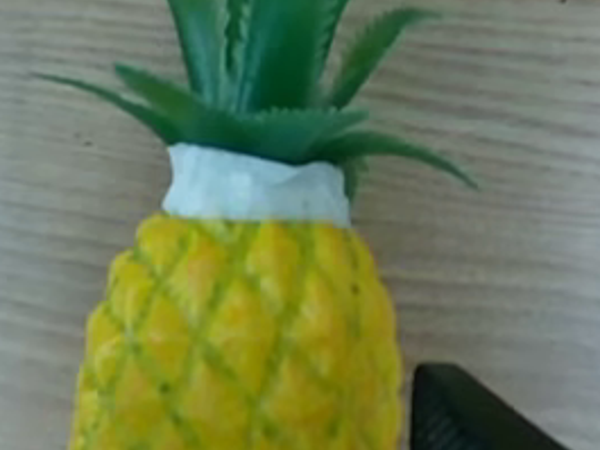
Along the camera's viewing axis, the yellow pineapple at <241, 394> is 133 mm out.
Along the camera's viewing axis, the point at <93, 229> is 192 mm out.
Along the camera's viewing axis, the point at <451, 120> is 191 mm out.
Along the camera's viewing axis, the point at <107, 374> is 141 mm out.
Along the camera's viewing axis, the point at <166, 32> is 193 mm out.
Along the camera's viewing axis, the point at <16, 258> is 193 mm out.
